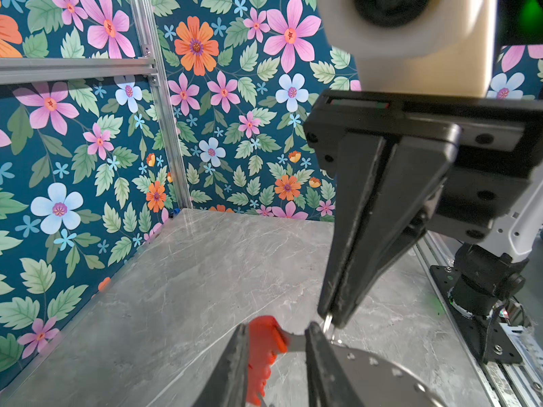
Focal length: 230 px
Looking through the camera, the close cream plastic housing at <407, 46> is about 0.06 m away.
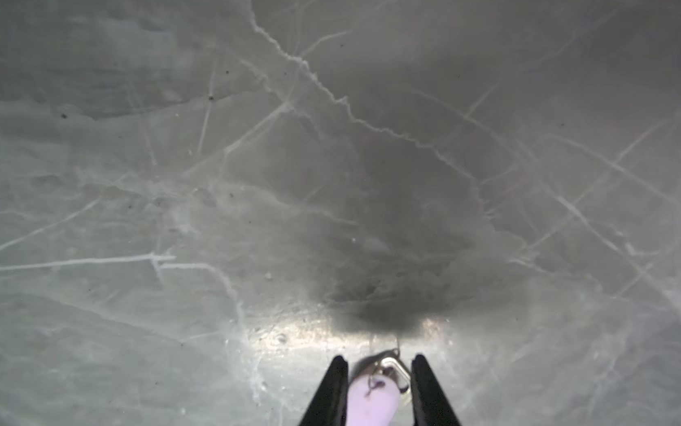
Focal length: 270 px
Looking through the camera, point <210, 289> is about 0.12 m away.
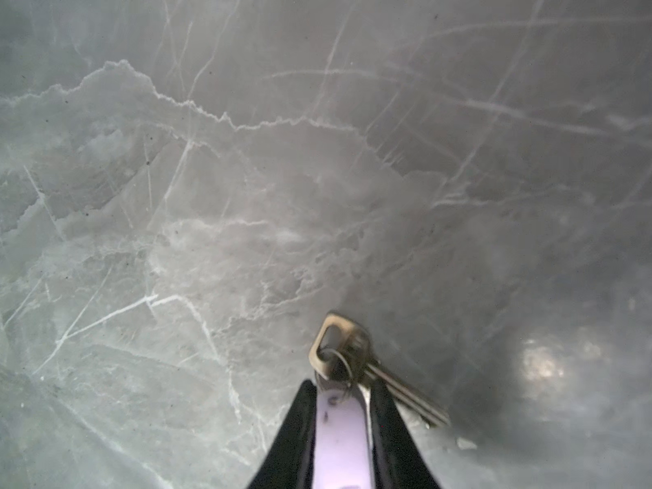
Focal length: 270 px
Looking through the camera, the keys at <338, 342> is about 0.10 m away.
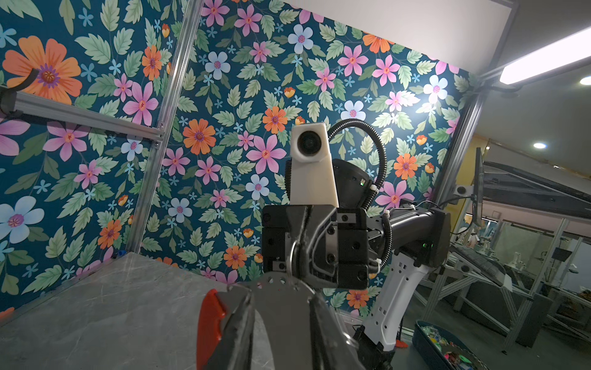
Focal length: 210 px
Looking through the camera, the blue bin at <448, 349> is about 0.69 m away.
